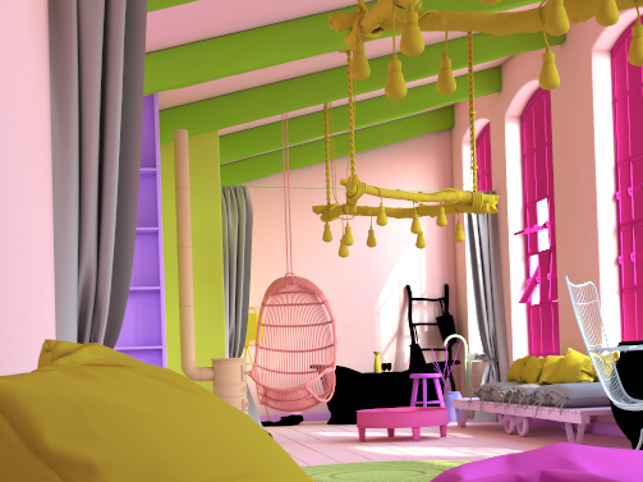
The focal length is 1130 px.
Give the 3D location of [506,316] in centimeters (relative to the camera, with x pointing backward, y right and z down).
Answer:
(-1305, 215, 87)

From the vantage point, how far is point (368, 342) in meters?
14.9

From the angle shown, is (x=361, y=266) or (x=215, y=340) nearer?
(x=215, y=340)

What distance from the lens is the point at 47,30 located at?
4.63 m

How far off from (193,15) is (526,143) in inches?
238

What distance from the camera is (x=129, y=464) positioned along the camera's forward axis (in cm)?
137

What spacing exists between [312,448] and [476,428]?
246 cm

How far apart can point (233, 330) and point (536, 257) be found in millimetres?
3570

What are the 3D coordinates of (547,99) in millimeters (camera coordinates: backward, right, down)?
(-12343, 2460, -1540)

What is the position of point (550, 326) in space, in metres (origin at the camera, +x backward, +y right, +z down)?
(-12.26, 2.51, 0.93)

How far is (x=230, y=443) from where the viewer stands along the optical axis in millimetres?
1543

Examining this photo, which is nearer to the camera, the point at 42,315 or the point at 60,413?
the point at 60,413

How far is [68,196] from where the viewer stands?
179 inches

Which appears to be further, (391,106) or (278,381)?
(278,381)

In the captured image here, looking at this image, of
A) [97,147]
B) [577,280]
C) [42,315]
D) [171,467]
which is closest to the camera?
[171,467]

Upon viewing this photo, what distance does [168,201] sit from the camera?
11.4 meters

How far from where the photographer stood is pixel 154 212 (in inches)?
371

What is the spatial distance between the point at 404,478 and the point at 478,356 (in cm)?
759

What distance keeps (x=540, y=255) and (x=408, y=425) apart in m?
3.20

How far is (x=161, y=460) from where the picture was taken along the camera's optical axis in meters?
1.40

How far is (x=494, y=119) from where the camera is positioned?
13512 mm

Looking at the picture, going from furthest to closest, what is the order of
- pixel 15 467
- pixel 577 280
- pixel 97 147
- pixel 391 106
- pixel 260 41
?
pixel 391 106
pixel 577 280
pixel 260 41
pixel 97 147
pixel 15 467

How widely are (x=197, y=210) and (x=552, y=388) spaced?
4.04 meters
